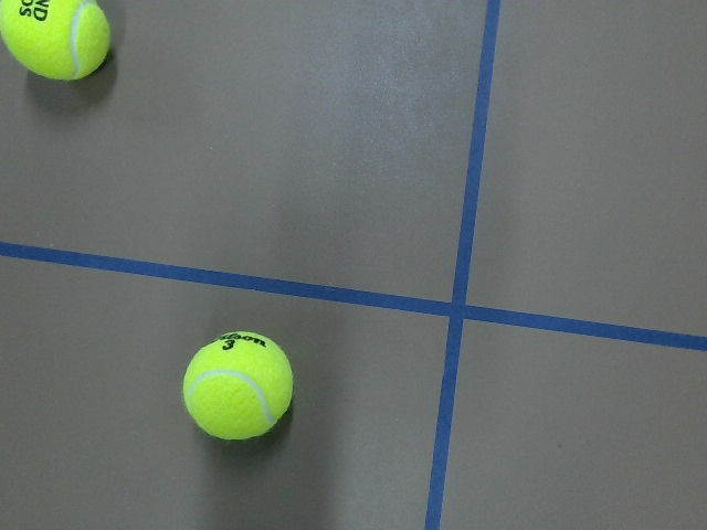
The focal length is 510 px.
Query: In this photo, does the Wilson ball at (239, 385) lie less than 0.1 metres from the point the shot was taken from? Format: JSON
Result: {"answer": false}
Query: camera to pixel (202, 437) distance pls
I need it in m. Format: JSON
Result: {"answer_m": 0.363}
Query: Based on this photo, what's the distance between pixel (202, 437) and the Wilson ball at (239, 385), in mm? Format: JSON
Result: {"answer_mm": 89}
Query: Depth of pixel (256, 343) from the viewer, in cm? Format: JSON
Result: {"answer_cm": 32.3}
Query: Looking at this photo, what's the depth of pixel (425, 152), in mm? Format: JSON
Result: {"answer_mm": 384}
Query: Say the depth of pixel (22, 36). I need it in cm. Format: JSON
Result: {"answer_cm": 33.6}
